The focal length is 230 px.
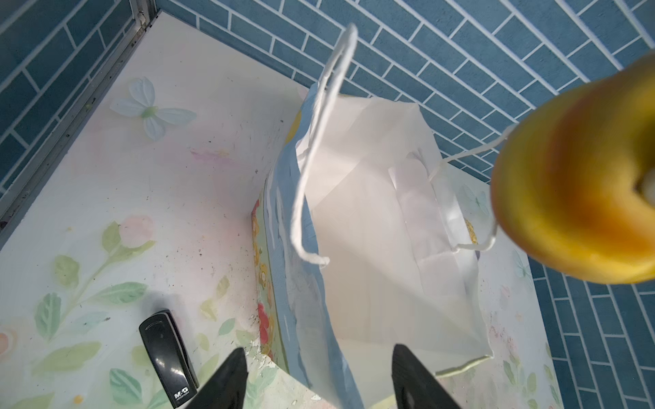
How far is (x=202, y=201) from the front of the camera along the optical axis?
1.221 ft

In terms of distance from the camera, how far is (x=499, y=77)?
0.499 m

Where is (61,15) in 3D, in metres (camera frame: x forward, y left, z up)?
(0.320, 0.355, 0.272)

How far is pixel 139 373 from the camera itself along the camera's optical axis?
28.1cm

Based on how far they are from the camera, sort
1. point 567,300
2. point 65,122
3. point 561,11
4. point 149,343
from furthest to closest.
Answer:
point 567,300
point 561,11
point 65,122
point 149,343

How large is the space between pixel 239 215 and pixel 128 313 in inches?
7.40

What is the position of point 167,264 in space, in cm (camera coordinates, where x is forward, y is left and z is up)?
(32.7, 21.5, -5.4)

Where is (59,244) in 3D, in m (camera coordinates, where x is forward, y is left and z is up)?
(0.288, 0.326, -0.023)

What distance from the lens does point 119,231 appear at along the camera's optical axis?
1.039 feet

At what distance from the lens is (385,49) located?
0.480 metres

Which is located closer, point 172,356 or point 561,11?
point 172,356

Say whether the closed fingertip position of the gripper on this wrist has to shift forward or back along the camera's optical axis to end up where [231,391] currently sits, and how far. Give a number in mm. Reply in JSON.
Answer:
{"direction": "back", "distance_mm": 20}

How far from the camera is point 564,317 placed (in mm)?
677

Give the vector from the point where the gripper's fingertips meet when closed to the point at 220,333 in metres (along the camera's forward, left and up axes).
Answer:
(0.233, 0.139, -0.095)

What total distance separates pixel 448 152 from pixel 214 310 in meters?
0.729

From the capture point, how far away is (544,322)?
711 millimetres

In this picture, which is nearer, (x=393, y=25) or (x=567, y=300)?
(x=393, y=25)

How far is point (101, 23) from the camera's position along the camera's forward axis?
383 mm

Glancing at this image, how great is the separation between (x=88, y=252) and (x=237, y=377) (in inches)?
13.65

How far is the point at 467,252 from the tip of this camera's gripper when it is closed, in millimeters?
146

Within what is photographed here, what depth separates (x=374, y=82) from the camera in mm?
543

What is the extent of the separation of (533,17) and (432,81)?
6.73 inches

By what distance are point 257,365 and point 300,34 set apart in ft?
1.898

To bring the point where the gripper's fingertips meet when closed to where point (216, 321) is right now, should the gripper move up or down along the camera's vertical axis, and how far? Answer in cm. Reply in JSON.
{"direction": "down", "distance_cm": 7.9}

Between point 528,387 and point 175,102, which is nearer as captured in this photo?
point 175,102

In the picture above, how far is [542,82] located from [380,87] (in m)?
0.341

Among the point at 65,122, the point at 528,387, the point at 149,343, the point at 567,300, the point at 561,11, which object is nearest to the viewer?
the point at 149,343
